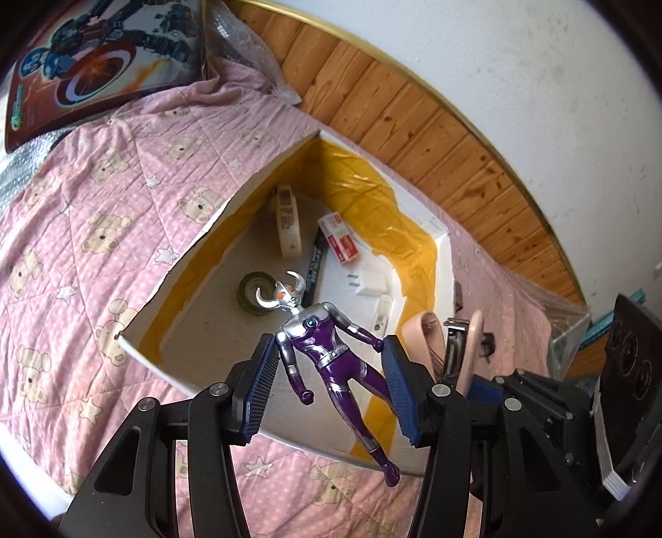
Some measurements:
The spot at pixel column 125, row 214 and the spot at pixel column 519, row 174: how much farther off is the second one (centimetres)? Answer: About 26 cm
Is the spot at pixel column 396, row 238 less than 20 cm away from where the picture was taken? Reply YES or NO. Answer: NO
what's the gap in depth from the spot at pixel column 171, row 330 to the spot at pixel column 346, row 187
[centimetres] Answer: About 13 cm
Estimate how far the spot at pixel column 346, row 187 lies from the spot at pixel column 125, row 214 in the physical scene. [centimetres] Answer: About 29 cm
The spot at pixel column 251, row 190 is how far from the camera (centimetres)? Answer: About 21 cm
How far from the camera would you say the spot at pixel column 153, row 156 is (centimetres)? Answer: About 28 cm
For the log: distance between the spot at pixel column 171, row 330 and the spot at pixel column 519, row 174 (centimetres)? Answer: About 77 cm
